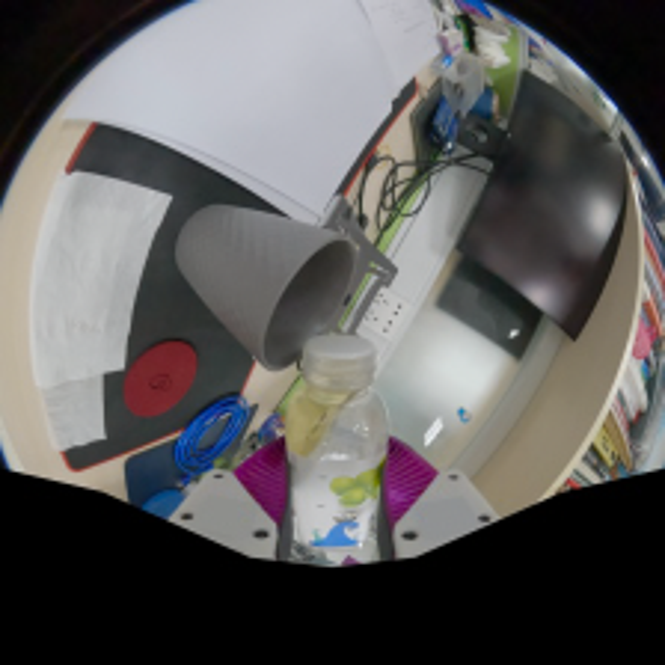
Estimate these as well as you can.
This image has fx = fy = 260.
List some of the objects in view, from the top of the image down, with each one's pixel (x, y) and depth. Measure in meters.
- black cable: [434, 167], 0.439 m
- white paper sheet: [298, 212], 0.234 m
- gray cup: [277, 283], 0.101 m
- black desk mat: [167, 307], 0.164 m
- white power strip: [387, 310], 0.493 m
- red round coaster: [164, 375], 0.190 m
- blue coiled cable: [191, 461], 0.300 m

